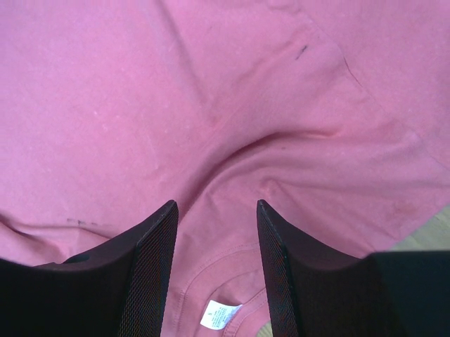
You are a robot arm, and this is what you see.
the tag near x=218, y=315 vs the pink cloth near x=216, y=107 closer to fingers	The pink cloth.
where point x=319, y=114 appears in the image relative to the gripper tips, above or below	Above.
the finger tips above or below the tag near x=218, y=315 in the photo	Above.
